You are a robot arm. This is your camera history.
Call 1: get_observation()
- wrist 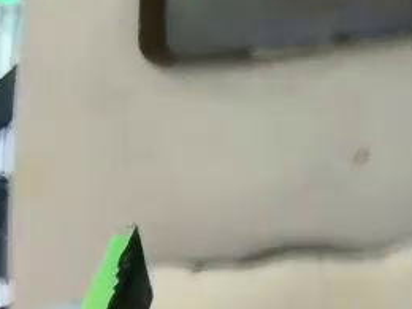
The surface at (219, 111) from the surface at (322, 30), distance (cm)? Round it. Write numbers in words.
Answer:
Twelve centimetres
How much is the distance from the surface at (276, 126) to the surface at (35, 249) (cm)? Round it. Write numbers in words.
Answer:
Twenty-seven centimetres
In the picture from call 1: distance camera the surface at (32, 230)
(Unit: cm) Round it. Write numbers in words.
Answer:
Fifty-seven centimetres
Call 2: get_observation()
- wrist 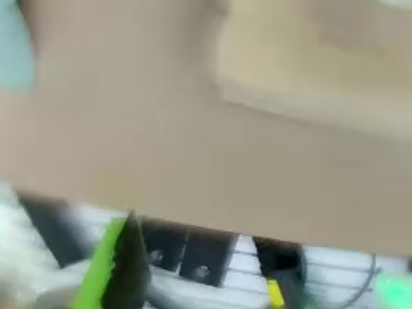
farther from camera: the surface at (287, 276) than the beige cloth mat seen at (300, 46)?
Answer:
Yes
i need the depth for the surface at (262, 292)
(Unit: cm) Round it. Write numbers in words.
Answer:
Seventy-five centimetres
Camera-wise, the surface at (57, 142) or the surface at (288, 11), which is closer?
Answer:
The surface at (288, 11)
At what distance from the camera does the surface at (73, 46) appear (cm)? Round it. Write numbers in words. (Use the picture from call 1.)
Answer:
Fifty-nine centimetres
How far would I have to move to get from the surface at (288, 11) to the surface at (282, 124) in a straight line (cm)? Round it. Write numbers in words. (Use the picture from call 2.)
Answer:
Ten centimetres
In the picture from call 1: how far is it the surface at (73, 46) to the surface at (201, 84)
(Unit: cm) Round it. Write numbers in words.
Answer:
Fifteen centimetres
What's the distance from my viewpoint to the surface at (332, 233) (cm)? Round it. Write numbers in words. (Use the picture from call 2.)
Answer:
Fifty-two centimetres
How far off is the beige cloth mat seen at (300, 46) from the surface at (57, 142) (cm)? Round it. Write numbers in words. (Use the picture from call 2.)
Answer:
Twenty-five centimetres
